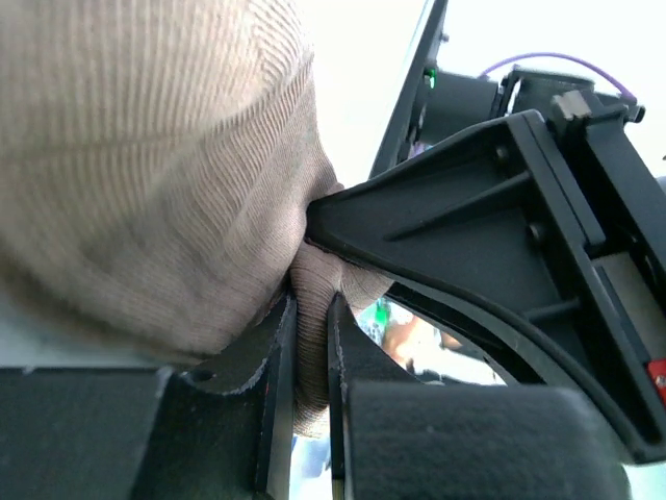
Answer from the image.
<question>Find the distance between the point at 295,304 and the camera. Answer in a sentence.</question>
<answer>Looking through the camera, the point at 295,304 is about 129 mm away.</answer>
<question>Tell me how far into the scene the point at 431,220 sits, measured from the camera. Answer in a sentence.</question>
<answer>Looking through the camera, the point at 431,220 is about 132 mm away.</answer>
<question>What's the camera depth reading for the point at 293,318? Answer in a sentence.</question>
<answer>In this image, the depth of the point at 293,318 is roughly 122 mm.</answer>
